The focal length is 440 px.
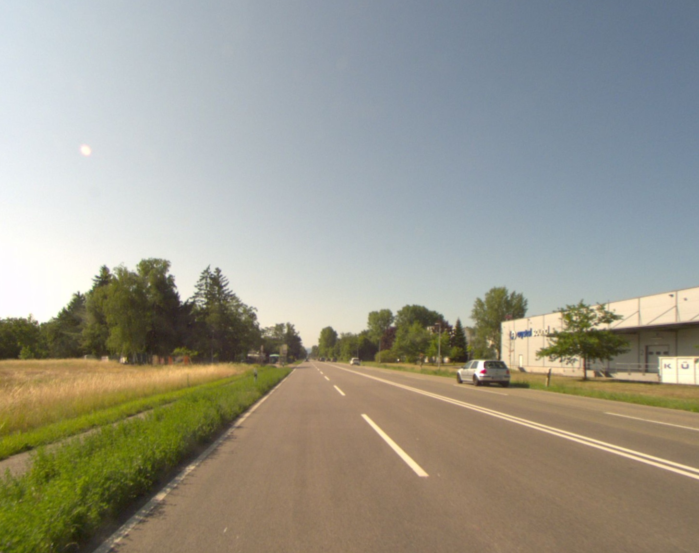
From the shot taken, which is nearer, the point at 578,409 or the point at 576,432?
the point at 576,432

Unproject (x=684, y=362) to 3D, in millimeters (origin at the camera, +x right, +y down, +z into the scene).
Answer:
(27939, 7520, 39553)

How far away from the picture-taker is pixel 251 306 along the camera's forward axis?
74.5 m

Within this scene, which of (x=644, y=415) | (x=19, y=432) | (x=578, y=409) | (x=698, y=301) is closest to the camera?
(x=19, y=432)

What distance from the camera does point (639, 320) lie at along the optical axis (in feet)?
176

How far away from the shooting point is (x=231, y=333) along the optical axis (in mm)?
65001

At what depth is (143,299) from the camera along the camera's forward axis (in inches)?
2467

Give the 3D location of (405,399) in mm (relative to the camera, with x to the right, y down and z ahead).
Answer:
(1959, 4441, 15672)

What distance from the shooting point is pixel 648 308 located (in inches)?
2076

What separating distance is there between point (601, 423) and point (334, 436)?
21.6ft

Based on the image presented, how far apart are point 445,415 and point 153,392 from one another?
40.2ft

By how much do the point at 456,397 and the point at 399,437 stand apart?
848 centimetres

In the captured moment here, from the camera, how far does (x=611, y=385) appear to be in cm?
3014

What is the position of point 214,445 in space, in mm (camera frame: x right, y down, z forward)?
(-2664, 3247, 7867)

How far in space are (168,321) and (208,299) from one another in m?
7.37

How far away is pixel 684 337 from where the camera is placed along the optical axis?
156ft

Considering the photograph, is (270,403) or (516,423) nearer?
(516,423)

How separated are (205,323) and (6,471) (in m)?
62.0

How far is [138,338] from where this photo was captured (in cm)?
6314

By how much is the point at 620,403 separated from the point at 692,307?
38874 mm

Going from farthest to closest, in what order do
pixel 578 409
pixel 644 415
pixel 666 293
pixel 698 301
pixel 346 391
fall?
pixel 666 293
pixel 698 301
pixel 346 391
pixel 578 409
pixel 644 415

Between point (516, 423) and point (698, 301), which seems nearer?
point (516, 423)

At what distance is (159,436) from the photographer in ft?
23.3
